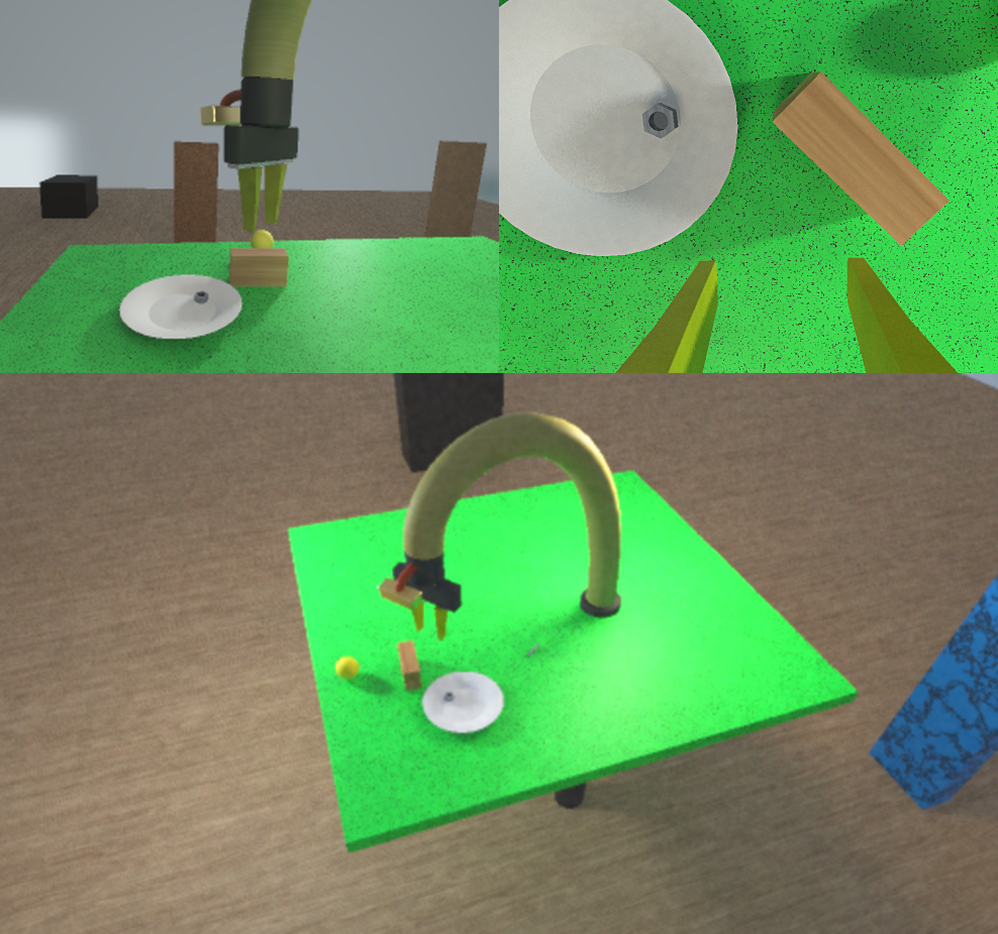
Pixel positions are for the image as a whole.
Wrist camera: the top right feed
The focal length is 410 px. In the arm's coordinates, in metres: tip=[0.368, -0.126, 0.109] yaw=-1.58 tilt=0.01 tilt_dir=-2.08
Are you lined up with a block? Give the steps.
Block: pixel (858, 157)
Going straight down, the gripper lands at: (779, 191)
Offset right in the picture ≈ 0.036 m
Offset up in the picture ≈ 0.029 m
Picture right, in the arm's axes = (cos(yaw), sin(yaw)) = (cos(-1.58), sin(-1.58)) = (-0.009, -1.000)
Picture up, in the arm's axes = (-sin(yaw), cos(yaw)) = (1.000, -0.009)
Move = offset right · picture right + offset up · picture up = 0.036 · (-0.009, -1.000) + 0.029 · (1.000, -0.009) = (0.029, -0.036) m
New position = tip + move = (0.368, -0.126) + (0.029, -0.036) = (0.397, -0.162) m
Distance to move = √(0.029² + (-0.036)²) = 0.046 m
Lined up (within 0.02 m)? 0.046 ≥ 0.02, so no
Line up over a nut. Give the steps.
Nut: pixel (650, 124)
Going straight down, the gripper lands at: (779, 191)
Offset right in the picture ≈ -0.067 m
Offset up in the picture ≈ 0.041 m
Picture right, in the arm's axes = (cos(yaw), sin(yaw)) = (cos(-1.58), sin(-1.58)) = (-0.009, -1.000)
Picture up, in the arm's axes = (-sin(yaw), cos(yaw)) = (1.000, -0.009)
Move = offset right · picture right + offset up · picture up = -0.067 · (-0.009, -1.000) + 0.041 · (1.000, -0.009) = (0.042, 0.067) m
New position = tip + move = (0.368, -0.126) + (0.042, 0.067) = (0.410, -0.059) m
Distance to move = √(0.042² + 0.067²) = 0.079 m
Lined up before moving (within 0.02 m)? 0.079 ≥ 0.02, so no
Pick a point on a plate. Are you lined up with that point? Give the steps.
Plate: pixel (593, 122)
Going straight down, the gripper lands at: (779, 191)
Offset right in the picture ≈ -0.100 m
Offset up in the picture ≈ 0.043 m
Picture right, in the arm's axes = (cos(yaw), sin(yaw)) = (cos(-1.58), sin(-1.58)) = (-0.009, -1.000)
Picture up, in the arm's axes = (-sin(yaw), cos(yaw)) = (1.000, -0.009)
Move = offset right · picture right + offset up · picture up = -0.100 · (-0.009, -1.000) + 0.043 · (1.000, -0.009) = (0.044, 0.100) m
New position = tip + move = (0.368, -0.126) + (0.044, 0.100) = (0.412, -0.026) m
Distance to move = √(0.044² + 0.100²) = 0.109 m
Lined up (within 0.02 m)? 0.109 ≥ 0.02, so no
